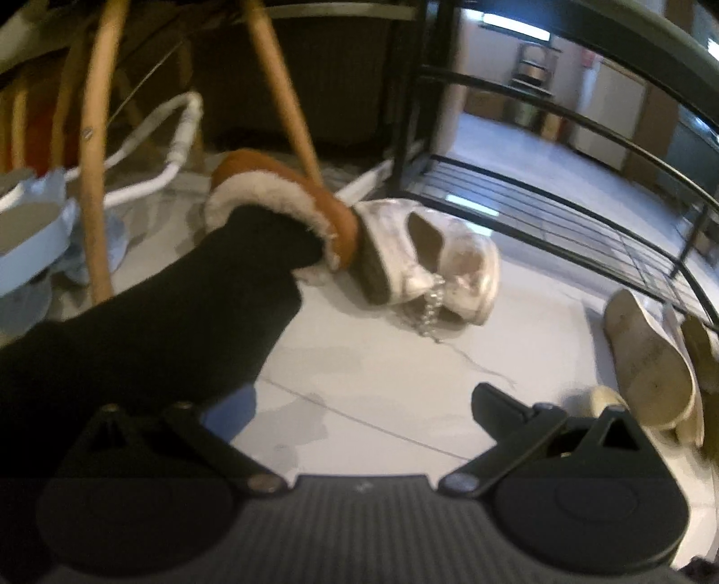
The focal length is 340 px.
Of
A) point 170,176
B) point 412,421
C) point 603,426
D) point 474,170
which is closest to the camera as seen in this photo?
point 603,426

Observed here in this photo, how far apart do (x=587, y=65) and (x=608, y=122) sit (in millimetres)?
610

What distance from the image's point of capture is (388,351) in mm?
328

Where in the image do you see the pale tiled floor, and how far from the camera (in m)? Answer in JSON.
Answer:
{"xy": [381, 355], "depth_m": 0.323}

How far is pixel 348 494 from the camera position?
0.183 ft

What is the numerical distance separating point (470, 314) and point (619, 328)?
24.9 centimetres

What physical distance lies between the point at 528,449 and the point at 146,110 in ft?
2.851

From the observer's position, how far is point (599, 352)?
0.363m

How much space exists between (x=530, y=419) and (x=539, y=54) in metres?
3.424

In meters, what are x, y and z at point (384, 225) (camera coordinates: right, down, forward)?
(0.025, -0.085, 0.350)

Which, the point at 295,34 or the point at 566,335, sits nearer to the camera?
the point at 566,335

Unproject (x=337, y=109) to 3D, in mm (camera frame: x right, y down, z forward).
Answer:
(-48, -391, 584)

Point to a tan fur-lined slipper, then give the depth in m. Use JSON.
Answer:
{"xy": [287, 202], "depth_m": 0.344}

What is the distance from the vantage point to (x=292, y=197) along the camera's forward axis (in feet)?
1.132

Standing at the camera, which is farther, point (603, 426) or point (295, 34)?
point (295, 34)

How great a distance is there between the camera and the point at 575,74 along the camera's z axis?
6.445ft

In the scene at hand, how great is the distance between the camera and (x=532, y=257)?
521mm

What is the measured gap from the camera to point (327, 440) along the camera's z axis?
0.250 meters

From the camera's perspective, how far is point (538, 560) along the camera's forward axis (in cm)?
3.4

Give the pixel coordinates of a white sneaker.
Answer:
[431, 265]
